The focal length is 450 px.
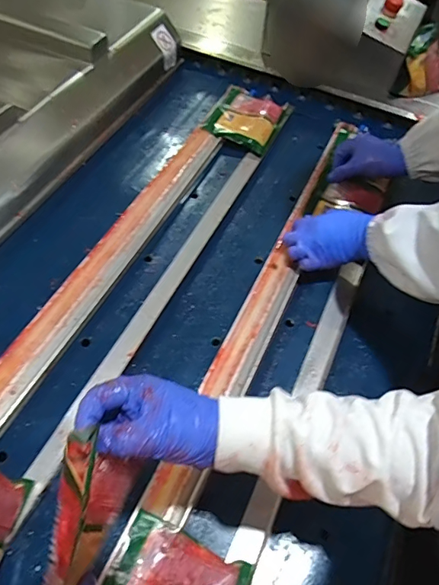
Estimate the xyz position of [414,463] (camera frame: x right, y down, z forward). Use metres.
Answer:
(0.145, 0.127, 0.336)

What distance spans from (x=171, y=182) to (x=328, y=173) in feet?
0.90

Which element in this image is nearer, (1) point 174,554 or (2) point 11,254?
(1) point 174,554

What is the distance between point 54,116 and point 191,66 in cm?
41.2

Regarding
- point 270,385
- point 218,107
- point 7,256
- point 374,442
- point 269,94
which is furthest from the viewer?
point 269,94

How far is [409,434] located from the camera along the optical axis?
0.34 meters

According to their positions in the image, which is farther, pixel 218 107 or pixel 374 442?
pixel 218 107

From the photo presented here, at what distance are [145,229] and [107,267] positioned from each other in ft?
0.30

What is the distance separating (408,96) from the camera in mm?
935

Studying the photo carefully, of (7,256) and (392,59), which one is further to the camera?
(392,59)

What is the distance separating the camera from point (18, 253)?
705 millimetres

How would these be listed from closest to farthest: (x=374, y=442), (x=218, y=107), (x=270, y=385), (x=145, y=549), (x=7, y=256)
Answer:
(x=374, y=442) → (x=145, y=549) → (x=270, y=385) → (x=7, y=256) → (x=218, y=107)

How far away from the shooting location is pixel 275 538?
48.5 cm

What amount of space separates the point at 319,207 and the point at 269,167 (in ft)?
0.47

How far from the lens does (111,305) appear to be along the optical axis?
0.63 meters

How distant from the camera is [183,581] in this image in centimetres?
43.4

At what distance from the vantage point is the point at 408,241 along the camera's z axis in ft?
1.69

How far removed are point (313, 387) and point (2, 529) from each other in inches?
15.06

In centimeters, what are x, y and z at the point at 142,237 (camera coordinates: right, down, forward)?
(-11.8, -8.4, 68.6)

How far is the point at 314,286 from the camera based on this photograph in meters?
0.68

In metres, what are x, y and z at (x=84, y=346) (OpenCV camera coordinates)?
(-0.178, 0.071, 0.597)

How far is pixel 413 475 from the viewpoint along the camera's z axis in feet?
1.10

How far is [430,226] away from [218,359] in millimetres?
297
